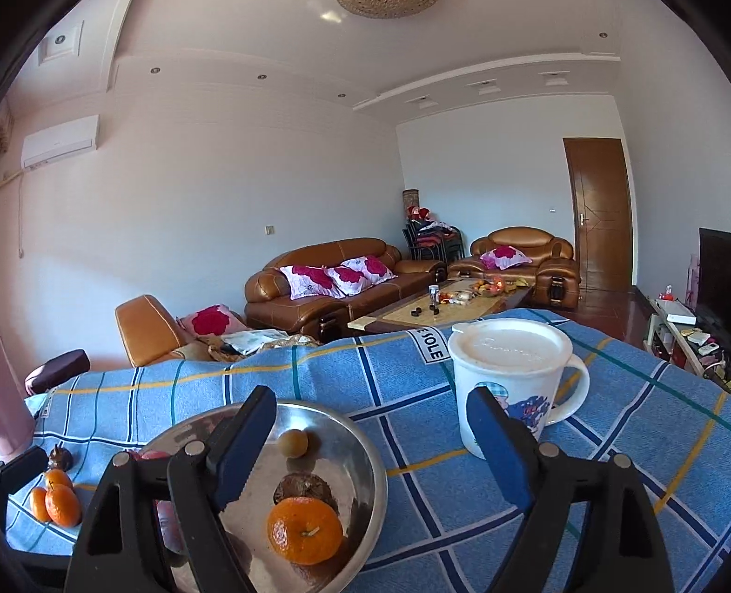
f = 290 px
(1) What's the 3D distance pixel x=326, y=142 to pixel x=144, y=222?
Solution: 2.38 m
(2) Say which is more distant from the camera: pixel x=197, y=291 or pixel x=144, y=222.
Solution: pixel x=197, y=291
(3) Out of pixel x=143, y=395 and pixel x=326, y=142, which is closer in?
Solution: pixel x=143, y=395
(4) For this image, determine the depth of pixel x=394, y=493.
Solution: 0.18 m
